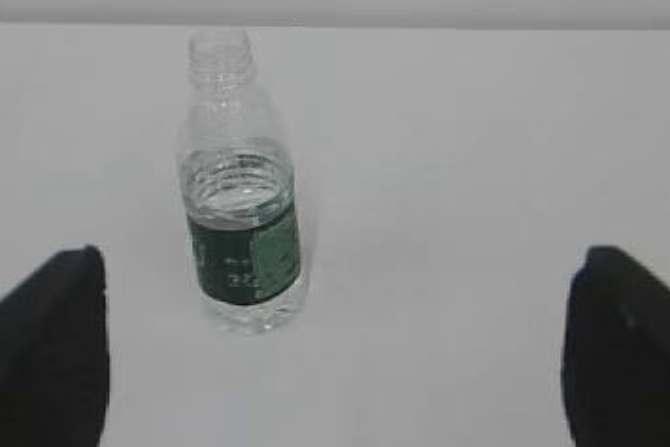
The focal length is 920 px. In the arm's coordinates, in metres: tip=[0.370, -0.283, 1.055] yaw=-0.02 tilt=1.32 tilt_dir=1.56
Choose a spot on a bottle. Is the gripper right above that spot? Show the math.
Bottle: pixel (240, 189)
Spot straight below the gripper: below the image
Gap right in the image ~ -0.048 m
Gap up in the image ~ 0.246 m
Image right, in the arm's axes = (cos(yaw), sin(yaw)) = (cos(-0.02), sin(-0.02)) = (1.000, -0.020)
Image up, in the arm's axes = (-sin(yaw), cos(yaw)) = (0.020, 1.000)
Move = gap right * image right + gap up * image up = -0.048 * (1.000, -0.020) + 0.246 * (0.020, 1.000) = (-0.043, 0.247) m
New position = tip + move = (0.370, -0.283) + (-0.043, 0.247) = (0.327, -0.036) m
Distance to move = sqrt((-0.043)**2 + 0.247**2) = 0.251 m
Lined up (within 0.02 m)? 0.251 >= 0.02, so no
